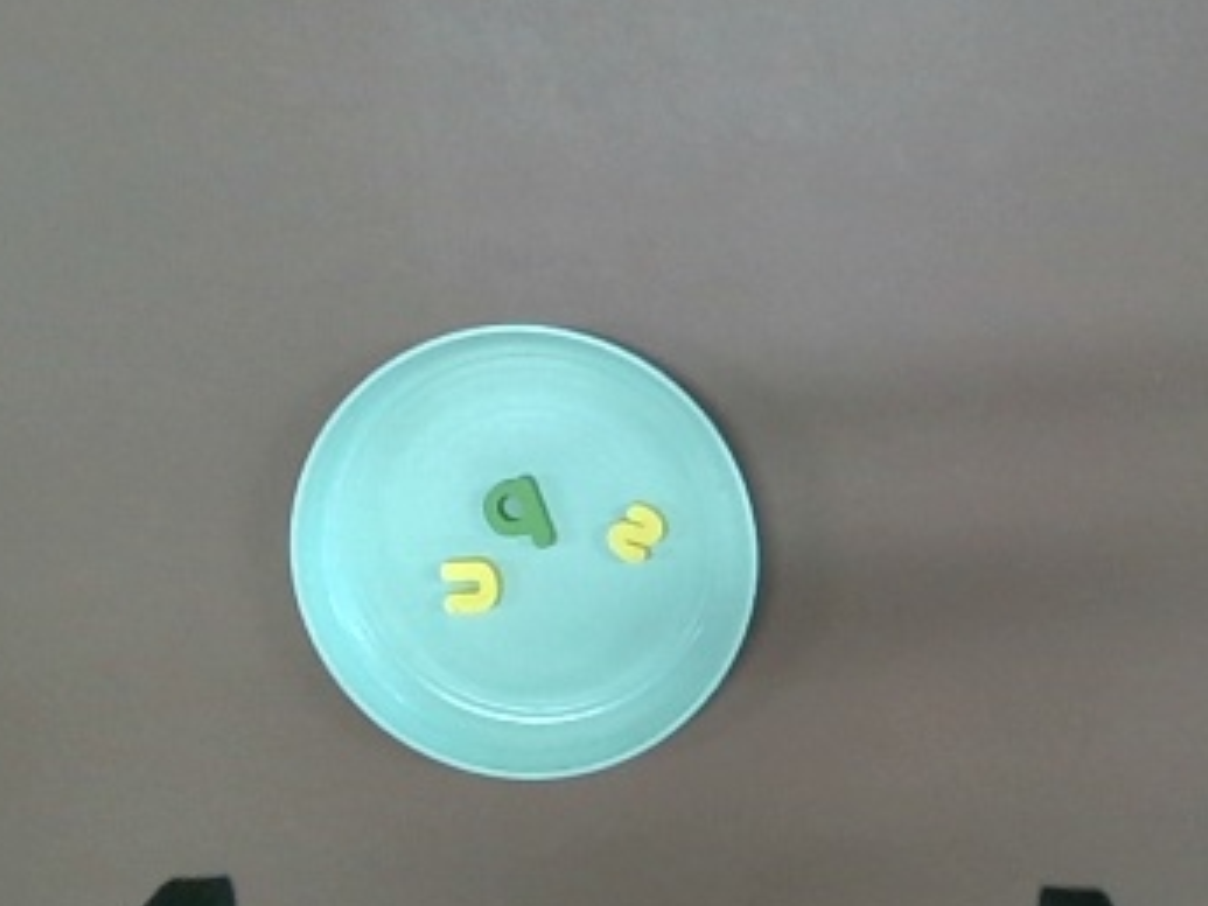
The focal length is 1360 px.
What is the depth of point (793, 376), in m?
0.58
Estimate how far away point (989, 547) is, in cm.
58.7
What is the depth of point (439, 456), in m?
0.59
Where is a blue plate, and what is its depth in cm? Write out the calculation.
Pixel: (526, 554)
Endpoints: (292, 552), (758, 552)
Size in pixels = 758 − 292 = 466 px
Real size ≈ 19.9 cm
Depth = focal length × real size / size in pixels = 1360 × 19.9 / 466 = 58.1 cm
